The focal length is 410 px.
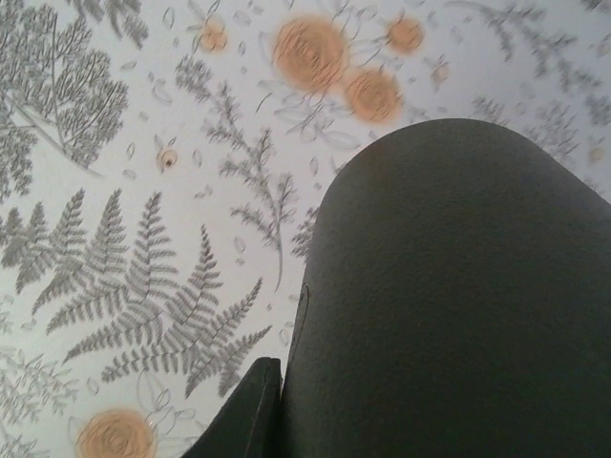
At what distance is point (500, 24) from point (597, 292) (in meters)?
0.231

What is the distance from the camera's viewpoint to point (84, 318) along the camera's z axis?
8.42 inches

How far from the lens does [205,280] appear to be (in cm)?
22.3

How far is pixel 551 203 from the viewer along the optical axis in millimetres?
79

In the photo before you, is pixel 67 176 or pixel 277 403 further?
pixel 67 176

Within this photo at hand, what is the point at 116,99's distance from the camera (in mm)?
205

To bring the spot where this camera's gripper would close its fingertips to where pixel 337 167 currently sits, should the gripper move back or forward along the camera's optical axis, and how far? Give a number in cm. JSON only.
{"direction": "forward", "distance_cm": 13.5}

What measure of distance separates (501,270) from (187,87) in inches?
7.45

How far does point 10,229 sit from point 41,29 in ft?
0.326

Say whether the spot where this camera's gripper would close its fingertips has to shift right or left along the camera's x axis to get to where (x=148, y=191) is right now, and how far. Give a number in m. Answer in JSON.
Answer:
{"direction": "left", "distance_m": 0.083}

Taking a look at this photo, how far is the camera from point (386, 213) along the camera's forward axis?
9.0 cm

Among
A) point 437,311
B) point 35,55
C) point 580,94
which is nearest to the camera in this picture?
point 437,311

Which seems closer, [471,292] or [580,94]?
[471,292]

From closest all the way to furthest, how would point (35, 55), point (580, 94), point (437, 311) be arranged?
1. point (437, 311)
2. point (35, 55)
3. point (580, 94)

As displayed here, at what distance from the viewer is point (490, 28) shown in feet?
0.780

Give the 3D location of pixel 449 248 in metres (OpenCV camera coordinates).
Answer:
(0.026, 0.004, 0.074)

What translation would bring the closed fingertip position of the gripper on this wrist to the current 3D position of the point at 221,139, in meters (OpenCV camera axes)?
(-0.045, -0.082, 0.122)

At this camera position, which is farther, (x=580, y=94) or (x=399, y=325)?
(x=580, y=94)

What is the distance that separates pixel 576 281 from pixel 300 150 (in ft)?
0.578

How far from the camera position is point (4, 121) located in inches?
7.75

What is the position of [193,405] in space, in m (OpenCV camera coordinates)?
(-0.064, 0.100, 0.230)

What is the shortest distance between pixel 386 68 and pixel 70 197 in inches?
7.17

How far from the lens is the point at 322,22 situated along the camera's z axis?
0.721 ft

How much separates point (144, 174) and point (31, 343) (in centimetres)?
10.6

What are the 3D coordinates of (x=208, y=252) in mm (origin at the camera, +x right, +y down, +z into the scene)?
(-53, 13, 222)

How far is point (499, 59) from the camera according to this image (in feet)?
0.791

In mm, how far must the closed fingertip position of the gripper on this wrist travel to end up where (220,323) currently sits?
142
